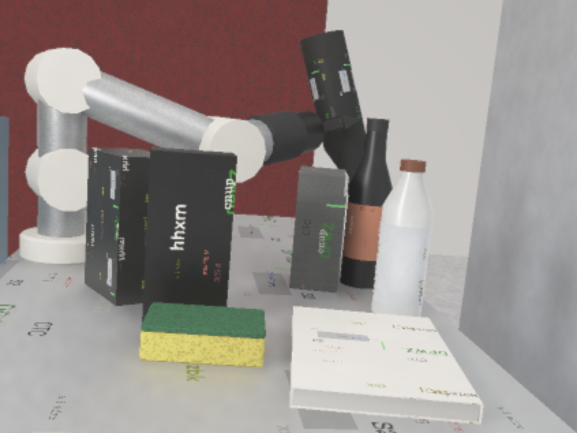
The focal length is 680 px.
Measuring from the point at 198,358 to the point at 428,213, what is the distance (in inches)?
13.12

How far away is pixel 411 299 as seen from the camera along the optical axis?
0.80 m

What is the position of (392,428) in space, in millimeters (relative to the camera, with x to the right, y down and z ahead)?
(80, 164, 522)

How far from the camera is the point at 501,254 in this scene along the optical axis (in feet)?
4.62

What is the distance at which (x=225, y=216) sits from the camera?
70.9 centimetres

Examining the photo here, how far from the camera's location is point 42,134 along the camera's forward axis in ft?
2.98

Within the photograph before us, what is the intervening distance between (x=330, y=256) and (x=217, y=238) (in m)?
0.23

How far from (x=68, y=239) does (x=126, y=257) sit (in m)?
0.20

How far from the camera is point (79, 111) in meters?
0.90

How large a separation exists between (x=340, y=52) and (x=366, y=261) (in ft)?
1.27

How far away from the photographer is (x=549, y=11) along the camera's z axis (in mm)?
1283

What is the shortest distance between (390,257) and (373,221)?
12.5cm

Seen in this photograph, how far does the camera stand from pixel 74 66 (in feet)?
2.90

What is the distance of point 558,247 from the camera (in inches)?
46.99

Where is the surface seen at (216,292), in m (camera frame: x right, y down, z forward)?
(-0.077, 0.082, 0.721)

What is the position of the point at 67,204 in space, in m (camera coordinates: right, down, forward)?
(-0.298, -0.016, 0.911)

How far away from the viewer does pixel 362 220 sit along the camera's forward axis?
91.9 cm

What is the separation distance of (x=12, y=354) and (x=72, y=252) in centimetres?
32.9
